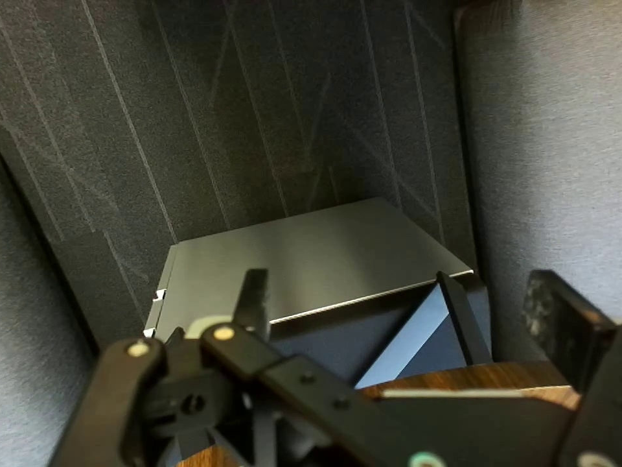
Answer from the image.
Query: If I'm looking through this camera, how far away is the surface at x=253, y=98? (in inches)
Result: 46.2 in
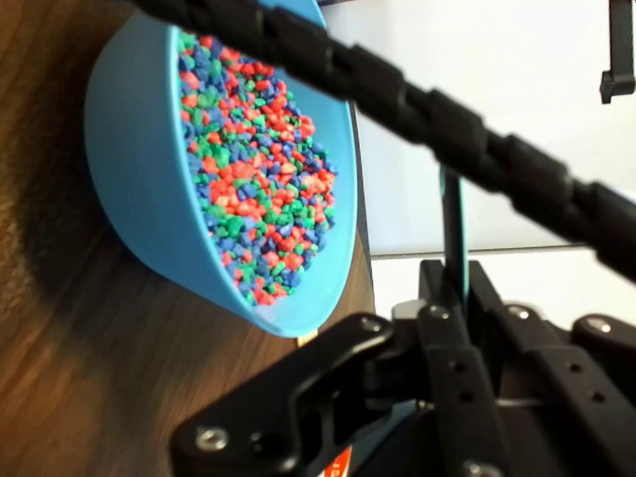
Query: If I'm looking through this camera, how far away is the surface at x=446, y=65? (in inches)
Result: 56.6 in
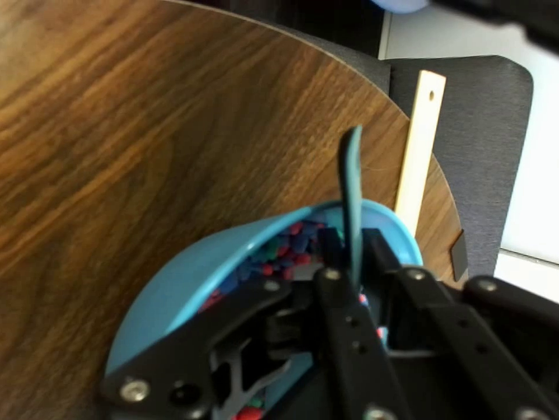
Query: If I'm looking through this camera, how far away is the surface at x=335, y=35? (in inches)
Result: 61.2 in
